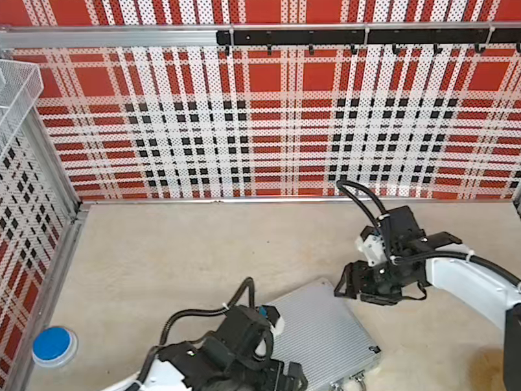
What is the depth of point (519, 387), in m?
0.544
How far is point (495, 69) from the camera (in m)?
0.987
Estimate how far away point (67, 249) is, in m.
1.169
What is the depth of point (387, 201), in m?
1.293
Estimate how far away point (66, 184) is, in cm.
120.4
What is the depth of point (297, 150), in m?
1.177
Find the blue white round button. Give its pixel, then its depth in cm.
(52, 349), 94.3 cm
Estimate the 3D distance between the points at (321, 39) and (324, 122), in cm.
23.7
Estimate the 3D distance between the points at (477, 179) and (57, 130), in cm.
103.6
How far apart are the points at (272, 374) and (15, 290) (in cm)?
63.3
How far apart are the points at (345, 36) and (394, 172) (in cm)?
42.7
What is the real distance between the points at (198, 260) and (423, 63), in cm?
65.9
